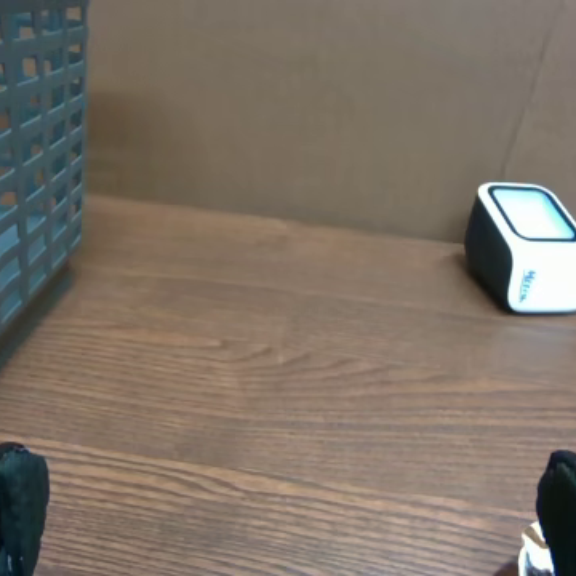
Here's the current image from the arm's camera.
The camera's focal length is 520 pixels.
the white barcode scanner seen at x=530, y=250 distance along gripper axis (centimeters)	35.7
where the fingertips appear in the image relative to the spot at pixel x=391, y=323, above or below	below
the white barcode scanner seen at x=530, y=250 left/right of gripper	right
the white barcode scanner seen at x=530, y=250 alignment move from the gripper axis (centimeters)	21.4 right, 9.9 down
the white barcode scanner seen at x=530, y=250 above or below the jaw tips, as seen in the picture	above
